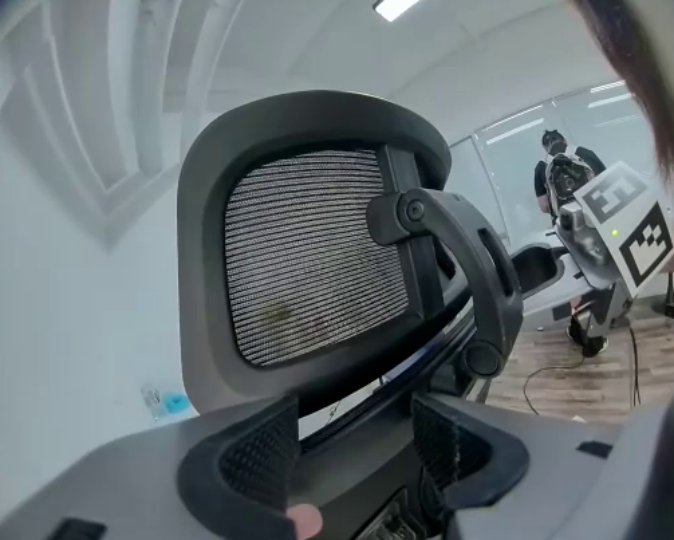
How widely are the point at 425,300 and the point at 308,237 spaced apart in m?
0.09

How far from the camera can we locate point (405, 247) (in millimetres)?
128

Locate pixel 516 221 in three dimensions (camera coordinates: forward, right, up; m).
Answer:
(1.862, 2.084, 0.623)

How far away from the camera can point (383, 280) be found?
0.13 m

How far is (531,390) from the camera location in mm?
888

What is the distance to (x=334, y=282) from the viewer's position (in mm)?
121

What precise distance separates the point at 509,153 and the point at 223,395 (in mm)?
3008

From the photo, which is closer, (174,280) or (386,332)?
(386,332)

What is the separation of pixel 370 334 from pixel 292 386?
0.178ft

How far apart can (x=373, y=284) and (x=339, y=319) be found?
3.0cm

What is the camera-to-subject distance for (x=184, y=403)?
2.571 feet

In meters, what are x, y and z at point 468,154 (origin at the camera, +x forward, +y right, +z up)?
(2.025, 1.552, 1.441)

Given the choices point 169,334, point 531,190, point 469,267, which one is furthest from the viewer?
point 531,190

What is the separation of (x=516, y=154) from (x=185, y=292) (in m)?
3.00

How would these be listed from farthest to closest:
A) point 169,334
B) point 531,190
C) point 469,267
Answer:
1. point 531,190
2. point 169,334
3. point 469,267

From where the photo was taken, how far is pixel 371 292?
124 mm

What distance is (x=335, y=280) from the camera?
0.396 ft

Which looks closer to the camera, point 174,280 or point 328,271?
point 328,271

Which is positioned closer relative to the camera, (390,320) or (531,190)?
(390,320)

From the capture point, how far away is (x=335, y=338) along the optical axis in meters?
0.12

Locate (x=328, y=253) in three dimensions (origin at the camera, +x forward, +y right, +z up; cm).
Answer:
(12.2, -0.5, 1.0)

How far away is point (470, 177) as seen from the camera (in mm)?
2071

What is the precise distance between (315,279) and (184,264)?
7.9cm
